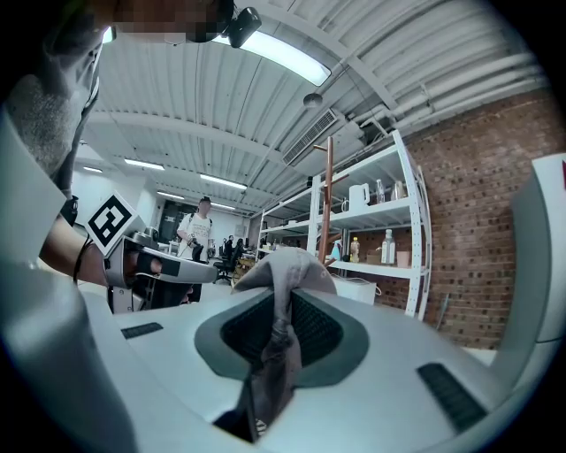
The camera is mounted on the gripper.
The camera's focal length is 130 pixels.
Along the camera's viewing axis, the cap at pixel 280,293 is 0.1 m out.
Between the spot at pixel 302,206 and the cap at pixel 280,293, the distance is 2.3 m.
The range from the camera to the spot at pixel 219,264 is 3.1 m.
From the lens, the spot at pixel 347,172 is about 1.1 m away.
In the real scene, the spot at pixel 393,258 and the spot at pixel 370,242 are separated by 0.8 m, point to point.
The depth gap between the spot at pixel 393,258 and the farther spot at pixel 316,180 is 0.8 m.
